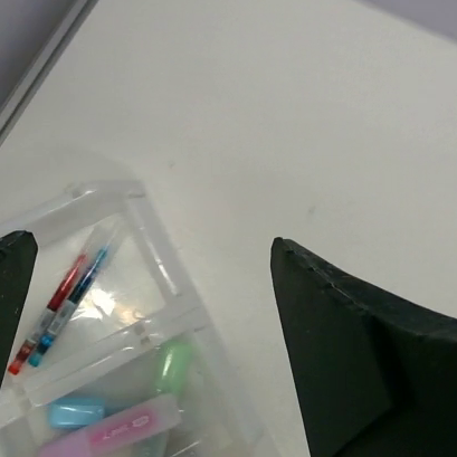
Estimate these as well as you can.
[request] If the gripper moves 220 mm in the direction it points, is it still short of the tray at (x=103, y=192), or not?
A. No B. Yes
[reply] A.
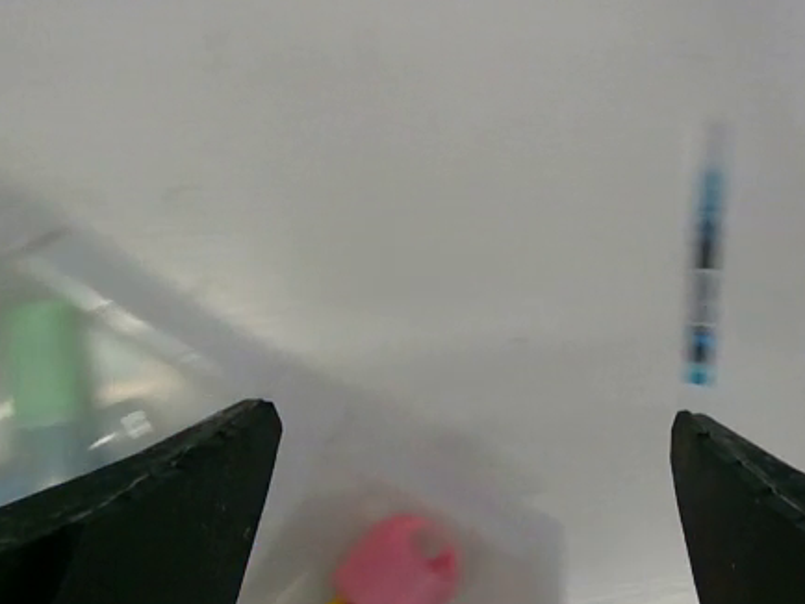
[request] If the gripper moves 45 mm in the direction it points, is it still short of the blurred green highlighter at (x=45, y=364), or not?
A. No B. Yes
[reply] B.
